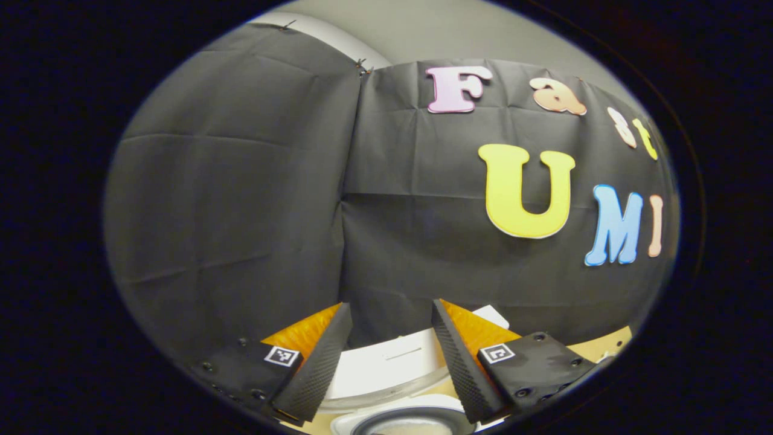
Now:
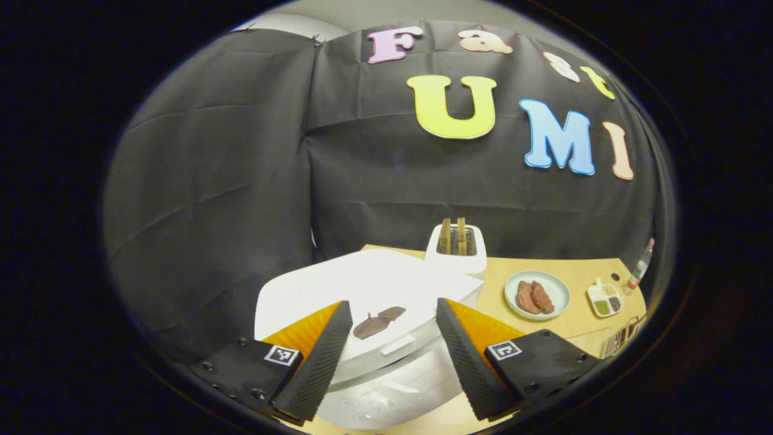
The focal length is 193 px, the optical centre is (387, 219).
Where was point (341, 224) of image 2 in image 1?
[373, 311]
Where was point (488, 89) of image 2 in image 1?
[567, 171]
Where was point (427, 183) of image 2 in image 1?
[482, 284]
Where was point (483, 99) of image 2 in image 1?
[560, 186]
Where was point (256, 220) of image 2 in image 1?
[273, 296]
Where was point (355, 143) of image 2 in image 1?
[404, 223]
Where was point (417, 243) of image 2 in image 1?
hidden
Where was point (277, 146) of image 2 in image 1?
[306, 209]
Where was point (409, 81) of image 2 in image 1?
[481, 150]
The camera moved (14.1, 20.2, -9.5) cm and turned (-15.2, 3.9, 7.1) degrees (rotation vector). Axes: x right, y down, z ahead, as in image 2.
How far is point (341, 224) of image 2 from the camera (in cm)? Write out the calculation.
In image 1: (373, 311)
Lens distortion: too large to triangulate
Estimated depth ≈ 90.7 cm
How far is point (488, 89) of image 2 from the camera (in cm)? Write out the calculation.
In image 1: (567, 171)
Lens distortion: too large to triangulate
Estimated depth ≈ 47.6 cm
